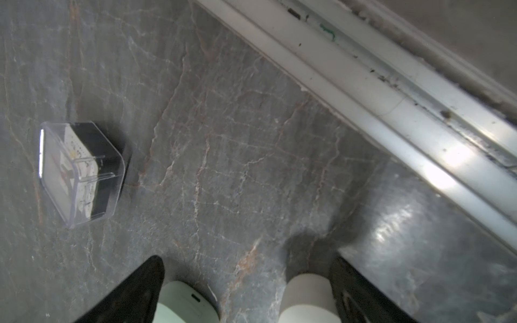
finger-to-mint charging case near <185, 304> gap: 8.0 cm
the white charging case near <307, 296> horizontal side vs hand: right
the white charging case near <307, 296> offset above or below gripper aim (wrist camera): down by 1.6 cm
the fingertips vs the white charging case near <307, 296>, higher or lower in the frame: higher
